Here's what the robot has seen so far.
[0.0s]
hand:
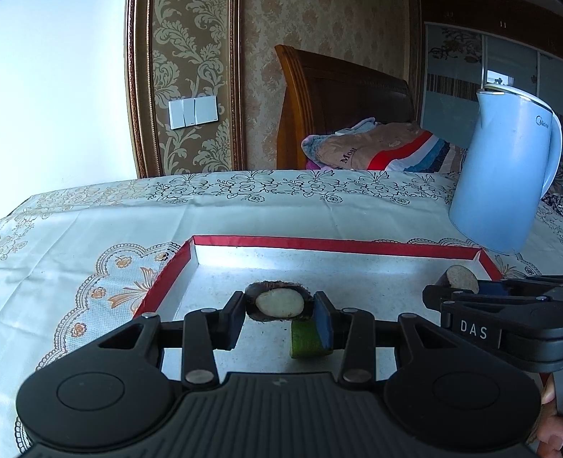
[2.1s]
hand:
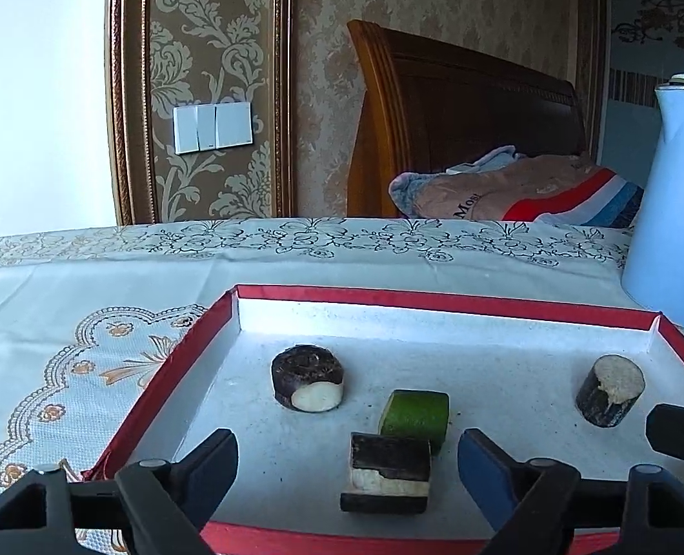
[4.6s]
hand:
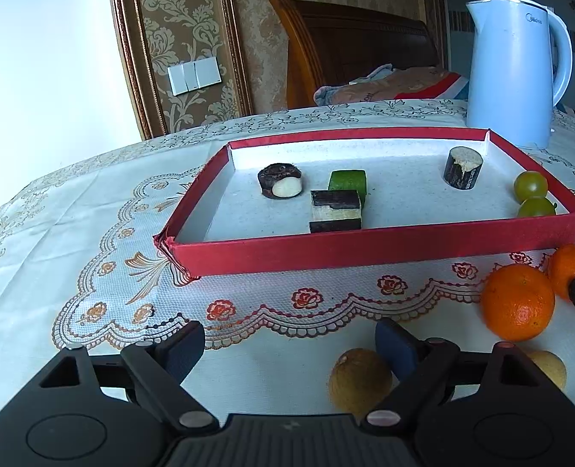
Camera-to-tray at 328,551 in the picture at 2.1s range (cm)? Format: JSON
{"estimate_cm": 15.4}

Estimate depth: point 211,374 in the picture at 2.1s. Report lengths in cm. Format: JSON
{"estimate_cm": 28.2}

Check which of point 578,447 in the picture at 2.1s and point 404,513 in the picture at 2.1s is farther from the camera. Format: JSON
{"estimate": "point 578,447 in the picture at 2.1s"}

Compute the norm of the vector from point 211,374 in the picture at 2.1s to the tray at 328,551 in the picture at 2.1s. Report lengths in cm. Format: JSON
{"estimate_cm": 15.3}

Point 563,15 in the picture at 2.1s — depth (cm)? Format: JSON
{"estimate_cm": 221.0}

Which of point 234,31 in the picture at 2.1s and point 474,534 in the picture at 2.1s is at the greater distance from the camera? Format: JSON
{"estimate": "point 234,31 in the picture at 2.1s"}

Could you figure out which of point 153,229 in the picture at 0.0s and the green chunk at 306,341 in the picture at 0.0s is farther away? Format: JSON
{"estimate": "point 153,229 in the picture at 0.0s"}

